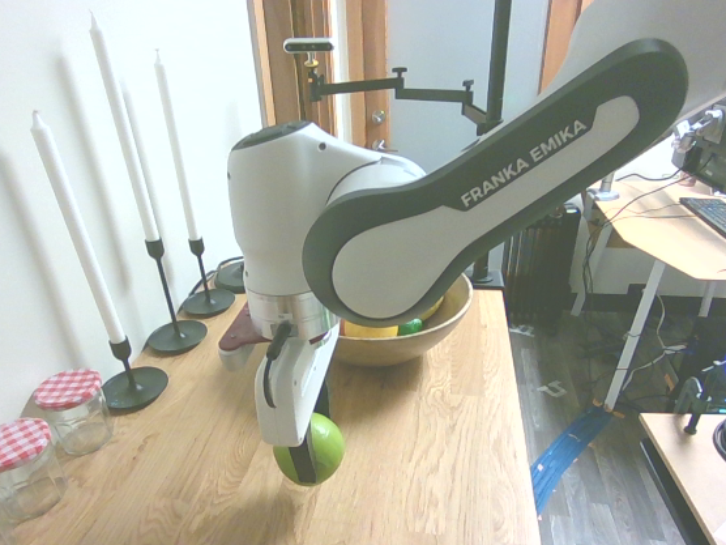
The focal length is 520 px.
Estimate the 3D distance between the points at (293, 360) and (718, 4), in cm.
36.5
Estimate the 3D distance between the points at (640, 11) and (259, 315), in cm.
34.4
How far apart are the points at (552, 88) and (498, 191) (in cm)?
6.9
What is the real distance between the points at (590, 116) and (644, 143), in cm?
4.0
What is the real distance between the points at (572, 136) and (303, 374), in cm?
28.2
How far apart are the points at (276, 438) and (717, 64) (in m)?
0.403
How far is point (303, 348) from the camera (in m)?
0.461
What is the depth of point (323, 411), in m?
0.596
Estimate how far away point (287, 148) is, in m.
0.392
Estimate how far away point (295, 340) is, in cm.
46.8
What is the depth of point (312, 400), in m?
0.490
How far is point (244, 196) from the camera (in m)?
0.410
